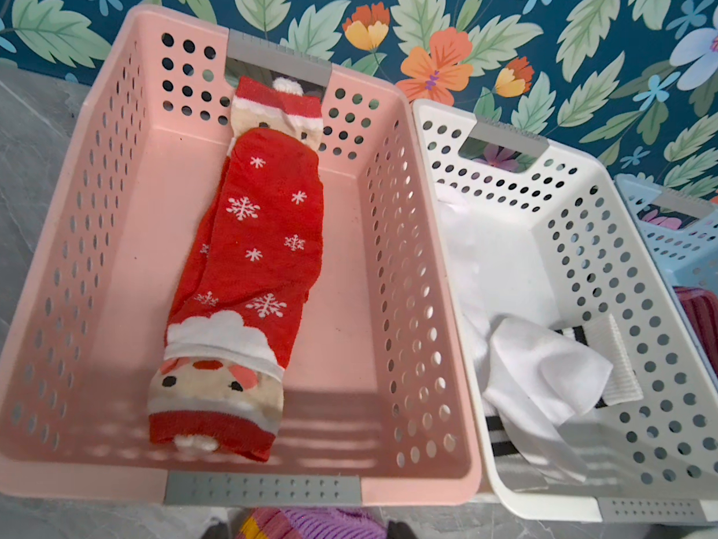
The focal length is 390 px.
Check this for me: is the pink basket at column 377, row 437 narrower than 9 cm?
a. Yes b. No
b
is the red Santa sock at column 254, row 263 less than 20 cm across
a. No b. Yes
b
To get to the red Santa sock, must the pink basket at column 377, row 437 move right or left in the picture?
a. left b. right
a
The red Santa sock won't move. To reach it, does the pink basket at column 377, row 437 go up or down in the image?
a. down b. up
b
